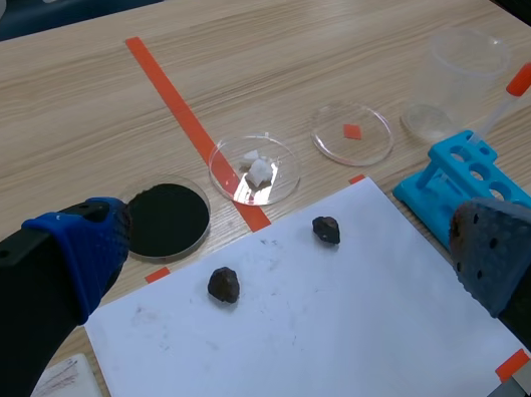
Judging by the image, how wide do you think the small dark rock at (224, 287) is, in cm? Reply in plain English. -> Close to 2.5 cm.
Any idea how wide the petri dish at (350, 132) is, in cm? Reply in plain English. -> About 9.2 cm, judging by the image.
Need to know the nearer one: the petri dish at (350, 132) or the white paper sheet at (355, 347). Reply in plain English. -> That would be the white paper sheet.
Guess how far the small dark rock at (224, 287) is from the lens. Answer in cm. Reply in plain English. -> Approximately 31.5 cm.
